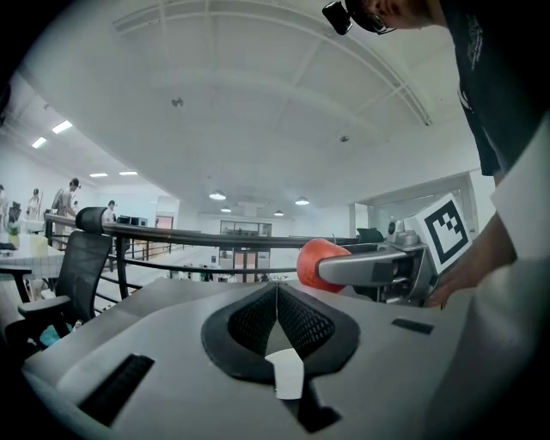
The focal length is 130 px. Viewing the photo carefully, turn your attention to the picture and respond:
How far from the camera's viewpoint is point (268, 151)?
3362 mm

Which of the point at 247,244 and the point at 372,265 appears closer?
the point at 372,265

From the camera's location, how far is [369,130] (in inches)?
90.52

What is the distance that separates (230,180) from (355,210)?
476.1 centimetres

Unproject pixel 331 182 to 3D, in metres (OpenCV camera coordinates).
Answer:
(2.067, -1.375, 4.531)

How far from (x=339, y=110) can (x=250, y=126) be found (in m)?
1.95

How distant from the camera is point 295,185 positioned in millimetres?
4945

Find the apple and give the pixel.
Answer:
(316, 259)

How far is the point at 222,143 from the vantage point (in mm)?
3002

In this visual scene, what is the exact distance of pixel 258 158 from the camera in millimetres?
3606

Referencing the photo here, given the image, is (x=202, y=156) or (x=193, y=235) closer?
(x=193, y=235)

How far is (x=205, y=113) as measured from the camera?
83.48 inches

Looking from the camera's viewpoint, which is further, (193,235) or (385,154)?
(385,154)

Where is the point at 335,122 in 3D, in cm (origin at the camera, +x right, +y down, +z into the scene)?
(131.3, -213.9, 231.5)

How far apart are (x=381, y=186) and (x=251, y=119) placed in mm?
3703

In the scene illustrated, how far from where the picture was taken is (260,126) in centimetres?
259.7

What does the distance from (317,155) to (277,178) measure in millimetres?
1656

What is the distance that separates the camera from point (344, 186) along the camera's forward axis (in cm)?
409.3
